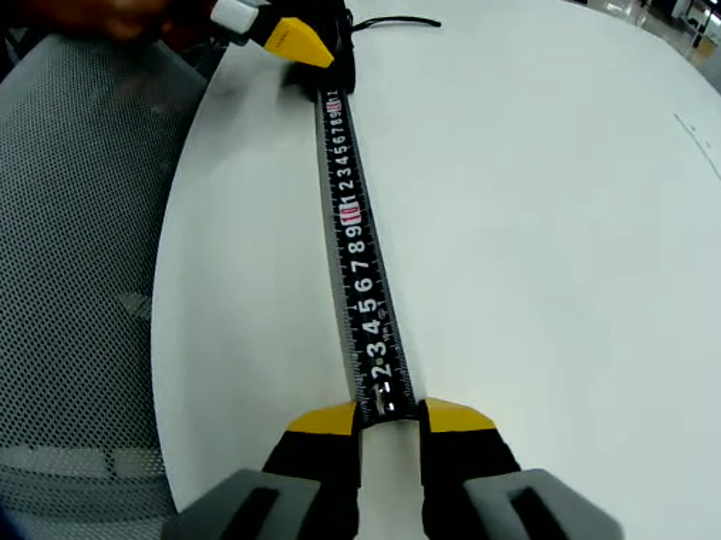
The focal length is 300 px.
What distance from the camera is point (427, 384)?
0.131 m

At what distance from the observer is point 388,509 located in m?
0.109

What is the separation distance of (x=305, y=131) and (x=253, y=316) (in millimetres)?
139

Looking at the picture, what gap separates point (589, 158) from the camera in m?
0.169

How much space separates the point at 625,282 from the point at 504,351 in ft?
0.318

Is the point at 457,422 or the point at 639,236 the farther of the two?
the point at 639,236

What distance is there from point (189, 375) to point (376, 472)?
11.4 cm

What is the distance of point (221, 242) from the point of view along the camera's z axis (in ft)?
0.581

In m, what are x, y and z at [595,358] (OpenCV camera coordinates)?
(0.124, 0.050, 0.120)

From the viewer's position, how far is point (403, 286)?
15.1cm

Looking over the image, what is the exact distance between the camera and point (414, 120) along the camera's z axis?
19.8cm

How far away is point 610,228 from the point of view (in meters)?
0.146

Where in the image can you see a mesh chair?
[49,309]

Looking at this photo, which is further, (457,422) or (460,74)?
(460,74)

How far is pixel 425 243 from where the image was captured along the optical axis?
158mm

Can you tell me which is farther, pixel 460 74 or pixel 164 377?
pixel 460 74

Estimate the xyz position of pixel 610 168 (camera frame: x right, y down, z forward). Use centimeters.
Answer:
(19.2, -7.9, 16.3)

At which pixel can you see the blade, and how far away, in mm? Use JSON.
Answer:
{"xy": [356, 252], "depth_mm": 144}

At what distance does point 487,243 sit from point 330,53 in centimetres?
17.5
